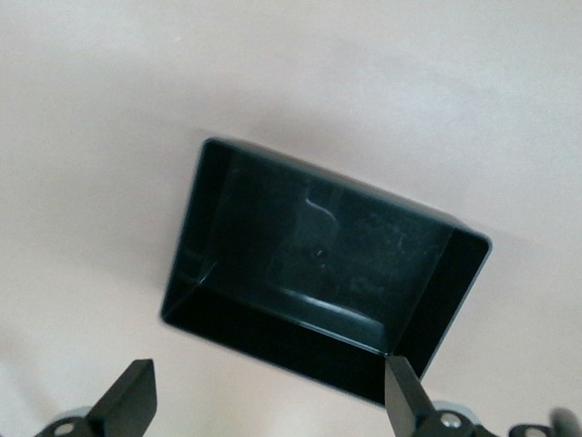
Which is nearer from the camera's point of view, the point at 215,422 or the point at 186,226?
the point at 186,226

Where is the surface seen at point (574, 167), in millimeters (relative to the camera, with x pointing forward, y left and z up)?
(457, -337, 61)

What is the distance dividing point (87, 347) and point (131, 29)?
0.500 metres

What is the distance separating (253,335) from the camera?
515 millimetres

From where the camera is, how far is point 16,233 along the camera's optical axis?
0.612m

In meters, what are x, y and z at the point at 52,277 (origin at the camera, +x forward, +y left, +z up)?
(0.625, 0.382, -0.095)

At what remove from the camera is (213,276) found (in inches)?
22.80

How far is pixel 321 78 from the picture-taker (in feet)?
1.570

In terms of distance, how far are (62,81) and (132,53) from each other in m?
0.113

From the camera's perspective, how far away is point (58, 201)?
58.5cm

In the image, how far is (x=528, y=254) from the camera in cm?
49.3

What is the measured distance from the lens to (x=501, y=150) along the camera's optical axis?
1.528 ft

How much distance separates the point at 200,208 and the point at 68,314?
0.343 metres

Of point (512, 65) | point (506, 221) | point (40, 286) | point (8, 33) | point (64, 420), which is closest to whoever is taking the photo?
point (64, 420)

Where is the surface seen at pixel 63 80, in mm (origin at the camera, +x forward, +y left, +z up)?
(533, 310, 188)

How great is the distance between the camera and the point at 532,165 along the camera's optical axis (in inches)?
18.28

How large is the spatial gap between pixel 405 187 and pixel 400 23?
0.193 meters

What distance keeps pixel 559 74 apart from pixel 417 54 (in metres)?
0.159

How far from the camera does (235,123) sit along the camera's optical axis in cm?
51.1

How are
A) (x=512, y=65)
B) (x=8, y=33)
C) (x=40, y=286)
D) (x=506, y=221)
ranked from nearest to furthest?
(x=512, y=65)
(x=506, y=221)
(x=8, y=33)
(x=40, y=286)

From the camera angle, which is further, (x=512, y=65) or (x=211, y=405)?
(x=211, y=405)

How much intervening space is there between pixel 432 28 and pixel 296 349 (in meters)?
0.426

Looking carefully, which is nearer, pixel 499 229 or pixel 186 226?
pixel 186 226
